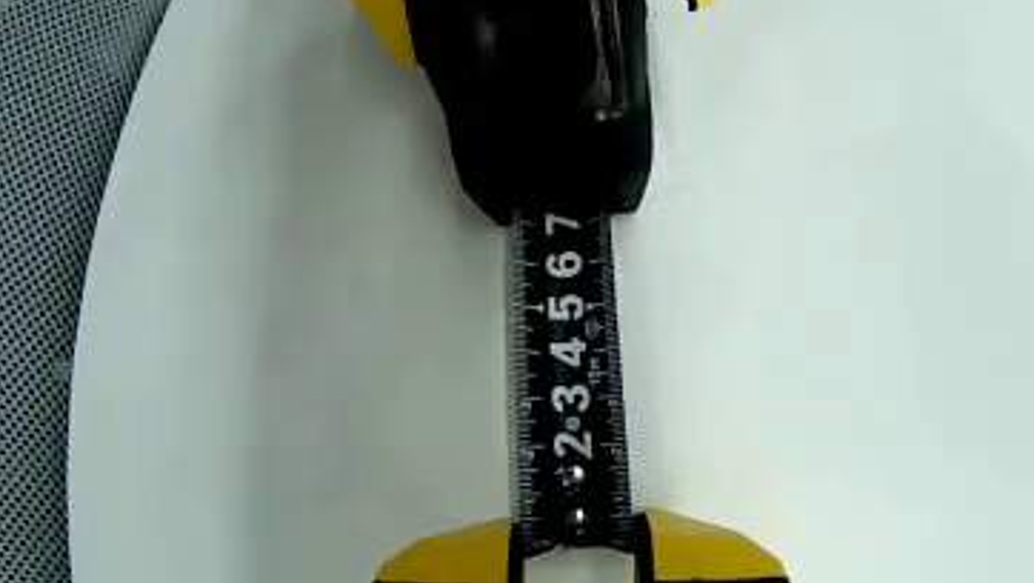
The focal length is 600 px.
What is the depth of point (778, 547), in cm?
12.0
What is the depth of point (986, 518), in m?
0.114
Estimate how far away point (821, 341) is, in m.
0.135
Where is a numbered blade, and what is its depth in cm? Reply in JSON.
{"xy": [572, 501], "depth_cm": 11.3}
